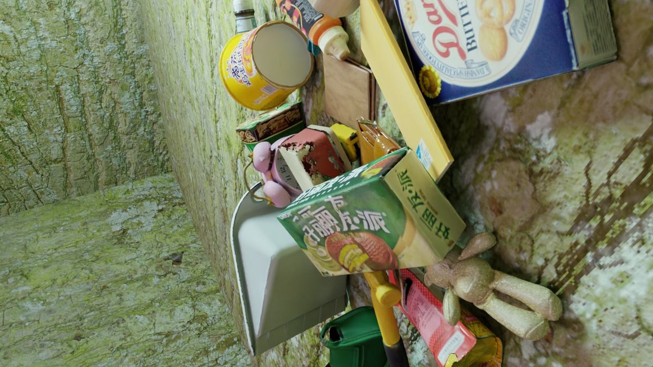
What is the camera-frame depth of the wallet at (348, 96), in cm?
66.6
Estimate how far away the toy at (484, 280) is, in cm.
48.6
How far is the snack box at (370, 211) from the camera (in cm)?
57.4
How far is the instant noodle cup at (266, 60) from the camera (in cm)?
76.5
